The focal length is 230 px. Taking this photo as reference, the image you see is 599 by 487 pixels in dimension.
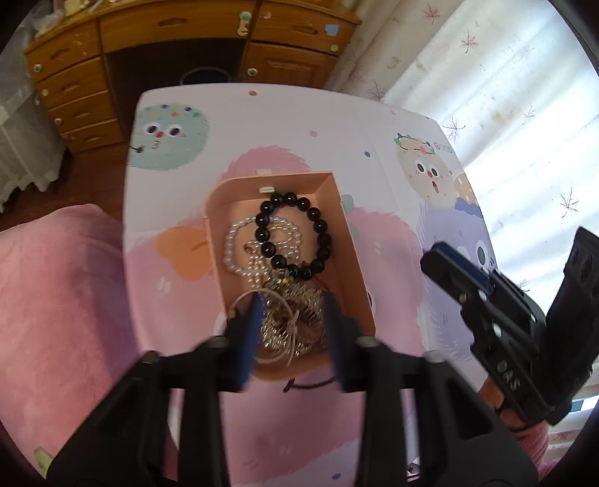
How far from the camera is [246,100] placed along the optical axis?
0.296 meters

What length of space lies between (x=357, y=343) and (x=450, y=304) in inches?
13.05

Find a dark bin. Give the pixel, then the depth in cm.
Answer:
[206, 76], 84.9 cm

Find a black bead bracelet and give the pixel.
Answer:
(321, 224)

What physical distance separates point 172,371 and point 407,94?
2.301 feet

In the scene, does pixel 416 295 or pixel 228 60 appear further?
pixel 228 60

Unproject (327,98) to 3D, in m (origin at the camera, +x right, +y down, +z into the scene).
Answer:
(0.060, -0.242, 0.354)

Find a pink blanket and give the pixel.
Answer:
[56, 299]

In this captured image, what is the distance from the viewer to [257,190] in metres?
0.231

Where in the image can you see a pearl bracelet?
(232, 244)

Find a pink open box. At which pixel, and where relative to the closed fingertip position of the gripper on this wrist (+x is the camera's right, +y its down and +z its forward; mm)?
(352, 255), offset (56, -16, 83)

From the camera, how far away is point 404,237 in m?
0.304

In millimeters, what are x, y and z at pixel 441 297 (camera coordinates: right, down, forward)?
(232, 98, 297)

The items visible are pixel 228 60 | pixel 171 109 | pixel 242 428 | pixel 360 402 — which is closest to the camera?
pixel 242 428

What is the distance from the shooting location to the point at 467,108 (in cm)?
39.0

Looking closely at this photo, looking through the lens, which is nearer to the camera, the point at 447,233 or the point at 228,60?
the point at 447,233

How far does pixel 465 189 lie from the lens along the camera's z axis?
425mm

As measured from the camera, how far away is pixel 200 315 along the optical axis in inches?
7.67

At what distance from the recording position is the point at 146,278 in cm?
18.8

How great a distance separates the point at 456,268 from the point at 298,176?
167mm

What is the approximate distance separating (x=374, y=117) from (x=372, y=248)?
0.269m

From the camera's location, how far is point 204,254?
215mm
